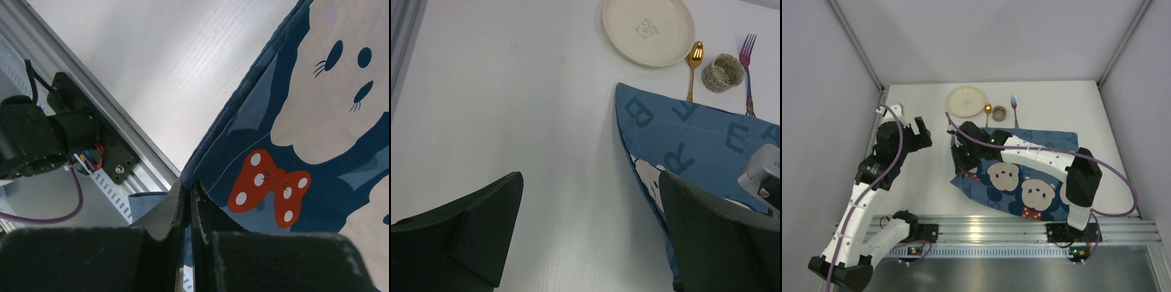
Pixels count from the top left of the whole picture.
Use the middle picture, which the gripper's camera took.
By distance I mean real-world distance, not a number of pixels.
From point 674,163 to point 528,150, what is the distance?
267 mm

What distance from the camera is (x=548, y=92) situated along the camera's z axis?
43.3cm

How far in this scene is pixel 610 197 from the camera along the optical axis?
0.408 metres

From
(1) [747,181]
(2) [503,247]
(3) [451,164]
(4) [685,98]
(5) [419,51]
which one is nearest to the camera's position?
(2) [503,247]

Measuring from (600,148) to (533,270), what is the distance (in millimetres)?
225

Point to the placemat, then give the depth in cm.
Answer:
[683,140], 45.9 cm

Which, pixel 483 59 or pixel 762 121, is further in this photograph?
pixel 762 121

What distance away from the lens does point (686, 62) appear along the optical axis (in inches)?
19.87

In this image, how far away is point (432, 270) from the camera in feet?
0.221

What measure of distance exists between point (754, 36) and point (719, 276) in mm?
664

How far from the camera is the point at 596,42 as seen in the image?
475 millimetres

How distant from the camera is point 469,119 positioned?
39.7 cm

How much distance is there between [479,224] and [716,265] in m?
0.089

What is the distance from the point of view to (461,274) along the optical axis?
0.264ft

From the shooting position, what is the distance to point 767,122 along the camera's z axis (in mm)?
506

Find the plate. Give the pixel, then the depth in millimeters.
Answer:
[648, 30], 504 millimeters

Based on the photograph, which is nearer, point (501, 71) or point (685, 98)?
point (501, 71)

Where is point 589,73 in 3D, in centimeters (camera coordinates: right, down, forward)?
(0.2, -14.1, 45.6)

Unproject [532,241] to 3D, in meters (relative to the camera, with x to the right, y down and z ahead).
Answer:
(-0.089, 0.150, 0.372)
